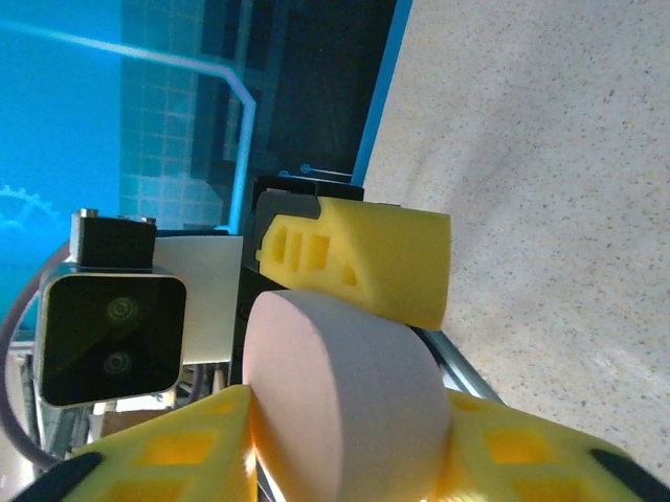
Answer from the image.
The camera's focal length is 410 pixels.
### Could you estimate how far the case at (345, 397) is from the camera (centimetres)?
6.5

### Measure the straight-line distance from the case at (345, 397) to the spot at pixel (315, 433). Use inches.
0.4

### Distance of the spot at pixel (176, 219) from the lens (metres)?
0.746

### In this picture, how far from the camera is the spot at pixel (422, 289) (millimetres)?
89

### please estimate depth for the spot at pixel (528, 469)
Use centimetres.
5.8

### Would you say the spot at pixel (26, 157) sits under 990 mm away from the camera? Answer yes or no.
Yes

